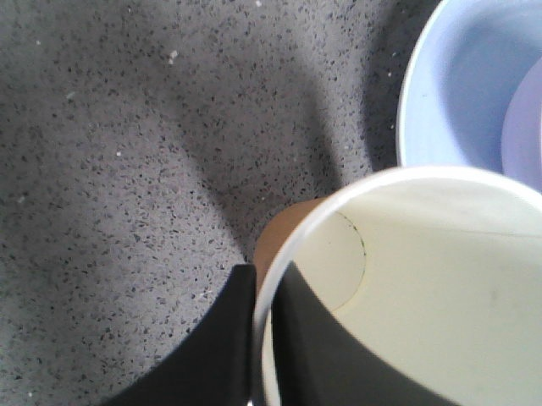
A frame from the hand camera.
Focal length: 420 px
Q: Say the depth of the spot at pixel 115,281.
A: Looks like 0.214 m.
Q: Can you tell me whether the spot at pixel 506,32 or the spot at pixel 428,205 is closer to the camera?
A: Should be the spot at pixel 428,205.
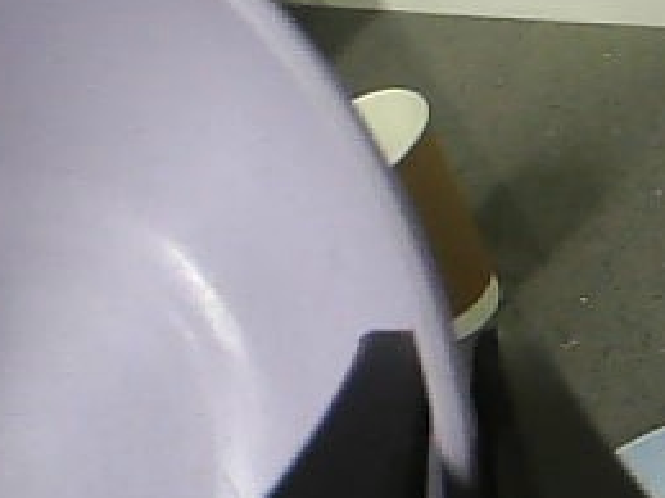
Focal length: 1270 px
Q: Say the depth of the spot at pixel 196,342.
A: Looks like 0.166 m.
Q: Can you tell me whether the spot at pixel 265,237 or the spot at pixel 471,6 is closer to the camera?
A: Should be the spot at pixel 265,237.
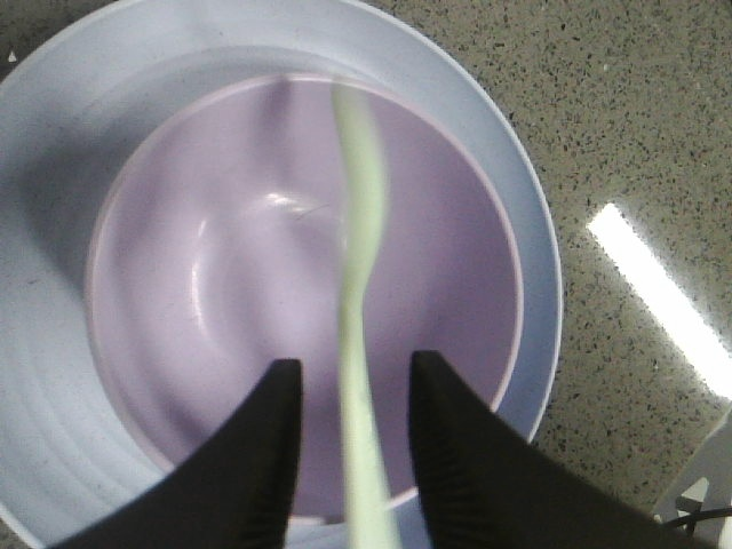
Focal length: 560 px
Q: Say the depth of the spot at pixel 20,511.
A: Looks like 0.174 m.
Q: Can you tell me whether the spot at pixel 248,420 or the spot at pixel 602,46 is closer to the camera?
A: Should be the spot at pixel 248,420.
